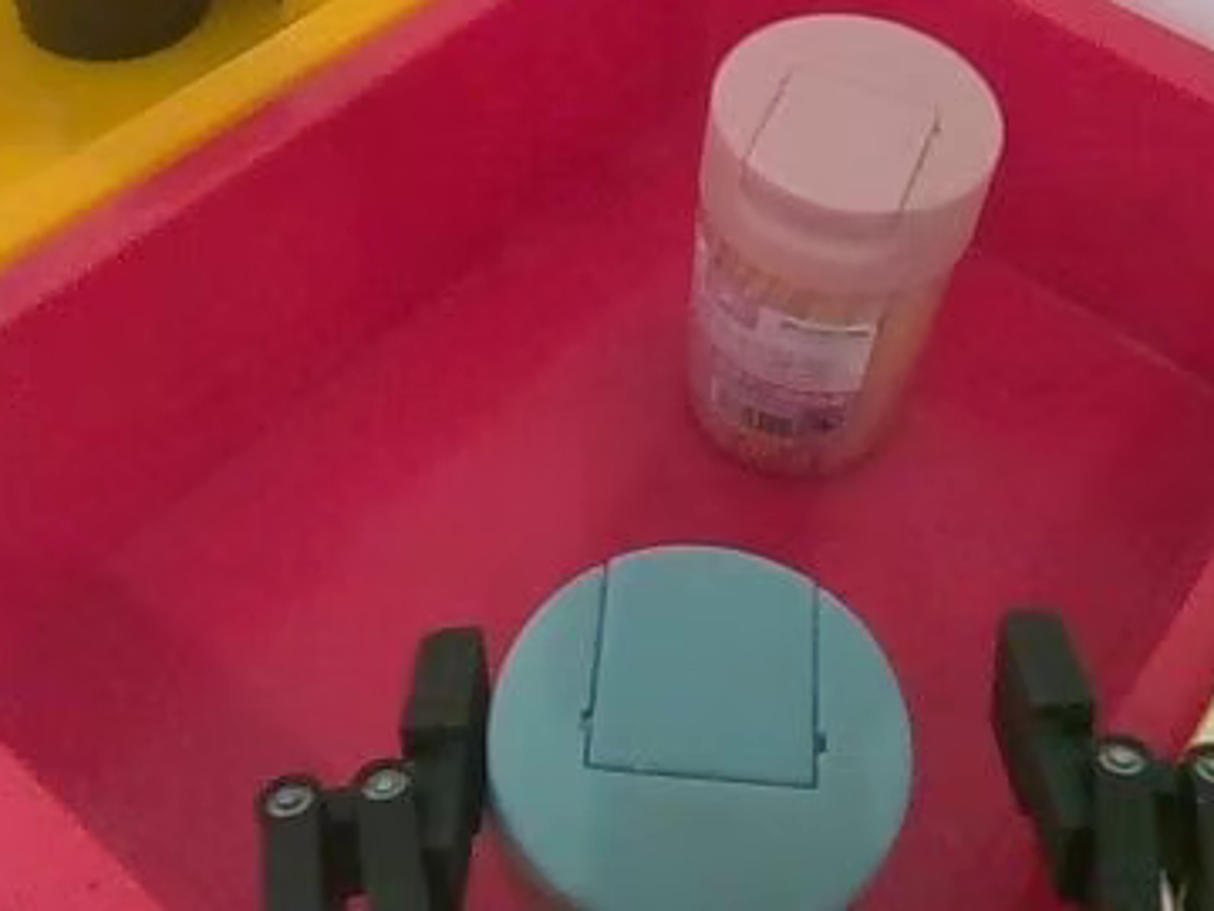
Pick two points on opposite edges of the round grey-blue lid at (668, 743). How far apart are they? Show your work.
Physical size ≈ 5.0 cm
Opposite edges: (490, 743), (908, 743)
Size in the image = 908 - 490 = 418 px
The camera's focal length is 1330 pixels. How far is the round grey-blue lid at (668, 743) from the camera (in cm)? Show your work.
Distance = focal length * physical size / size in the image = 1330 * 5.0 / 418 = 15.9 cm
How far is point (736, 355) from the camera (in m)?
0.248
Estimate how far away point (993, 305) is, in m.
0.303
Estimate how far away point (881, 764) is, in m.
0.153
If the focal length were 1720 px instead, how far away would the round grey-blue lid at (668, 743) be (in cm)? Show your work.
Distance = focal length * physical size / size in the image = 1720 * 5.0 / 418 = 20.6 cm
